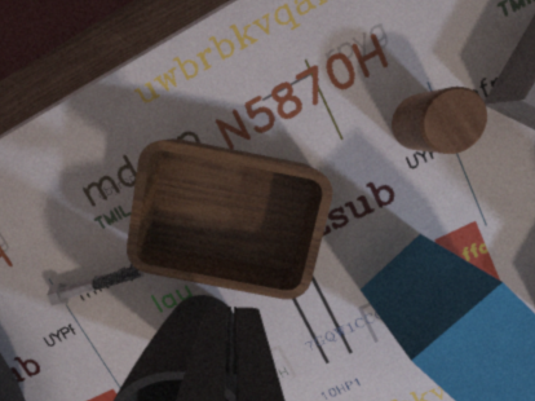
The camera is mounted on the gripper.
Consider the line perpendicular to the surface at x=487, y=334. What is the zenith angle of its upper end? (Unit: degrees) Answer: approximately 0 deg
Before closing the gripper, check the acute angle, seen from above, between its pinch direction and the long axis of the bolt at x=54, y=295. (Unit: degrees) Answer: approximately 19 deg
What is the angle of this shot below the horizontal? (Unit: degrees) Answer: approximately 79 deg
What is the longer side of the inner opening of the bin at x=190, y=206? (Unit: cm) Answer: approximately 6.6 centimeters
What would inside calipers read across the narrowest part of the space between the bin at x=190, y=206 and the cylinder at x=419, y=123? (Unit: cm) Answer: approximately 3.6 centimeters
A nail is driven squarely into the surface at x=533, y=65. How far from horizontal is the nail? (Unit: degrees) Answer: approximately 0 deg
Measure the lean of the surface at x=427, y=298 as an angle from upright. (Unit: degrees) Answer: approximately 0 deg
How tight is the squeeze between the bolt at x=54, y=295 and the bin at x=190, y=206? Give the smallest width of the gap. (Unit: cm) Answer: approximately 0.8 centimeters
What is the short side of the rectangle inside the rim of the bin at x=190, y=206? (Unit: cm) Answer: approximately 4.5 centimeters
